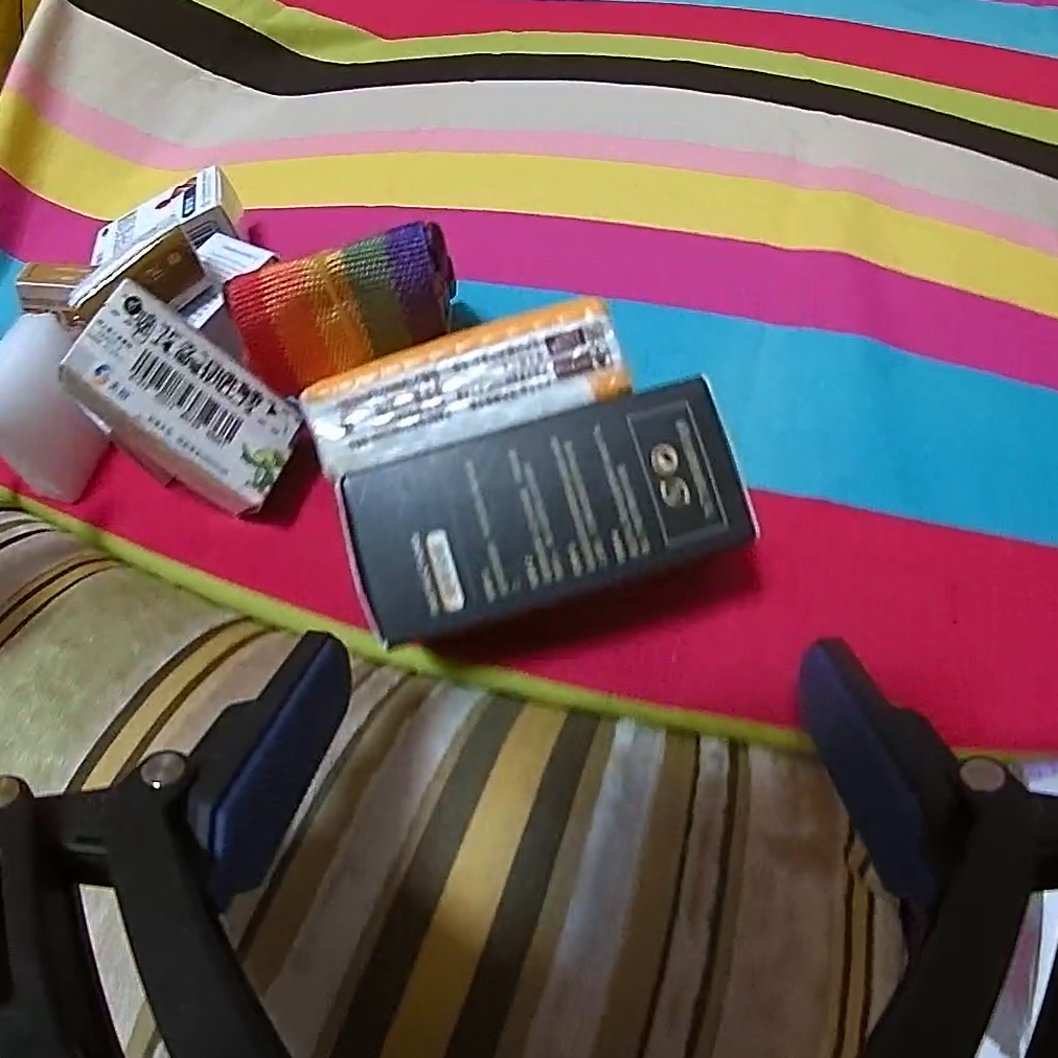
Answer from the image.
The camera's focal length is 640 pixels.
**Question:** If only the left half of the picture were kept, would the barcode be cropped out?
**Answer:** no

**Question:** For a person standing where the camera is and facing the same way, which hand, left or right, is farther from the barcode?
**Answer:** right

